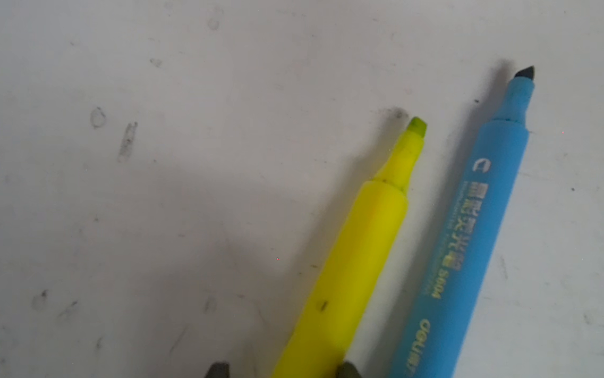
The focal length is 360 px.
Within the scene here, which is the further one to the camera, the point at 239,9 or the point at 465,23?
the point at 465,23

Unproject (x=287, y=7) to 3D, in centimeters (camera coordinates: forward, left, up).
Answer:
(12.0, 0.5, 5.8)

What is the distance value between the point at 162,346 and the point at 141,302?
0.042 feet

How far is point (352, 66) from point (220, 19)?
4.6 cm

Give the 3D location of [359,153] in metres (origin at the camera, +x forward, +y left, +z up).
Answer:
(0.118, -0.018, 0.011)

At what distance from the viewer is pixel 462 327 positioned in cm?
10.5

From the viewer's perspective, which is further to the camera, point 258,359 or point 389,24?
point 389,24

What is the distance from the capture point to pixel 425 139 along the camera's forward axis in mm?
124

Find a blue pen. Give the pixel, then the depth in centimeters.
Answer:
[462, 260], 10.7 centimeters

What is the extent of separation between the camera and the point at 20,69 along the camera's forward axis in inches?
3.82

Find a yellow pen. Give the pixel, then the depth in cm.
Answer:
(343,284), 10.0 cm

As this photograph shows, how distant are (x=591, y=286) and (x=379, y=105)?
94mm

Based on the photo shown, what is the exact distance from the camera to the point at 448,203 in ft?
0.401

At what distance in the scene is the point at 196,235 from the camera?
10.3 centimetres

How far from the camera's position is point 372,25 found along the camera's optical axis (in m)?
0.126

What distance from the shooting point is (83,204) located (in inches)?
3.80

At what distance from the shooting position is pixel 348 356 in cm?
10.8

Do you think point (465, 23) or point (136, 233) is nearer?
point (136, 233)

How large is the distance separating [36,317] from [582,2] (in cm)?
21.8
